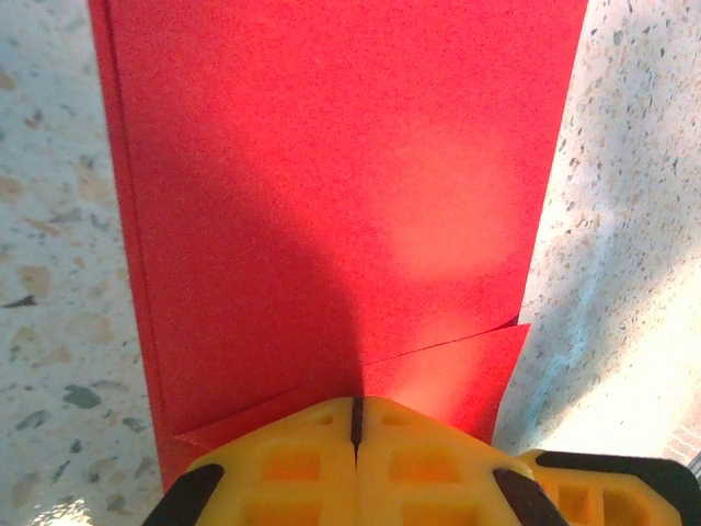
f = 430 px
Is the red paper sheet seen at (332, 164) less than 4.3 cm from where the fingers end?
no
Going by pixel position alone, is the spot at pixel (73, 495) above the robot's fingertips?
no
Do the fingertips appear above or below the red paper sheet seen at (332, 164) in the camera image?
below
